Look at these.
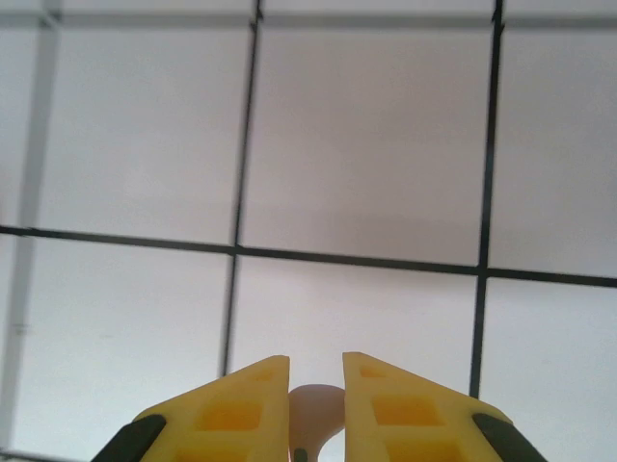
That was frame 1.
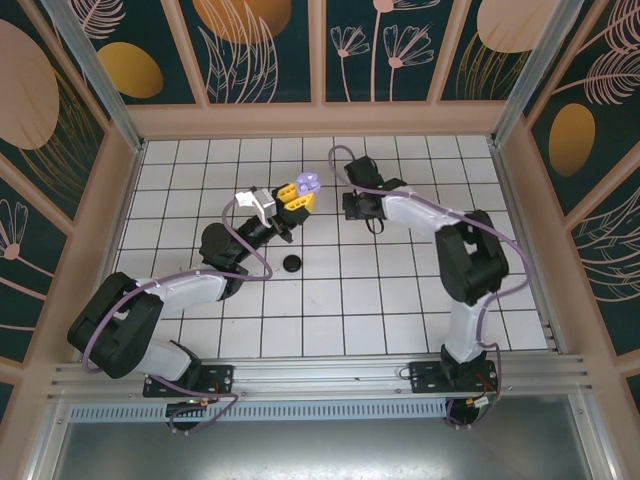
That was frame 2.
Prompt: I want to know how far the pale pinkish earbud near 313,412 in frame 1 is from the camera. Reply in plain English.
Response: Around 9.2 centimetres.

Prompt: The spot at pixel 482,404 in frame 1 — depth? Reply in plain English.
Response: I'd say 6.6 centimetres.

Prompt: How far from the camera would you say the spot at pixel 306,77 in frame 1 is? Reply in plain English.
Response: That's 16.0 centimetres.

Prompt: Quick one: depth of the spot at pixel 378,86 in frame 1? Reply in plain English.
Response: I'd estimate 15.6 centimetres.

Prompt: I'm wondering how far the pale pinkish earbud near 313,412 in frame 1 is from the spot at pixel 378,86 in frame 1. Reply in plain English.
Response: Around 12.6 centimetres, point to point.

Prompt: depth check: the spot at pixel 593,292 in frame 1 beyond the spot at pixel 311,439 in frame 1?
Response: yes

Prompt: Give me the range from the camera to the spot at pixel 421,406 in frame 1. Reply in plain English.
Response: 7.0 centimetres.

